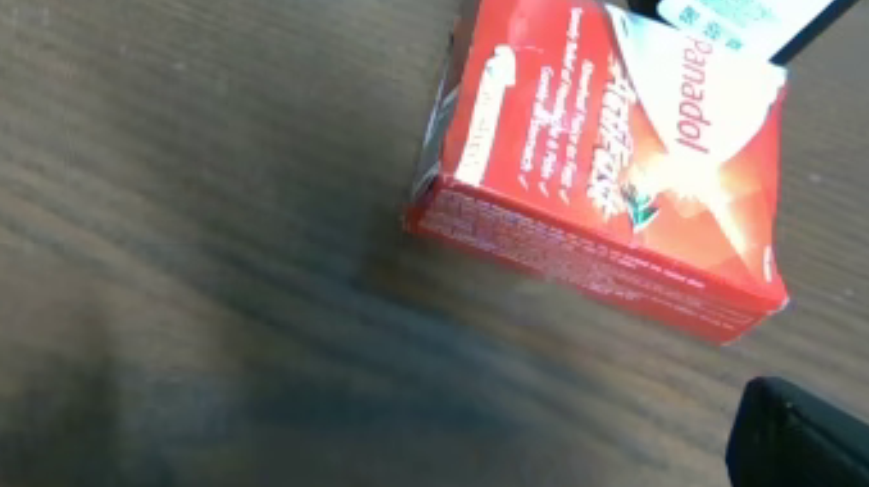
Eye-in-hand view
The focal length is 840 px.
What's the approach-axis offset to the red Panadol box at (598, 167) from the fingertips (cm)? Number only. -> 10.1
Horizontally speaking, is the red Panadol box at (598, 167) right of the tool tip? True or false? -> true
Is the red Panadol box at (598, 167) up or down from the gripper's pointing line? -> down
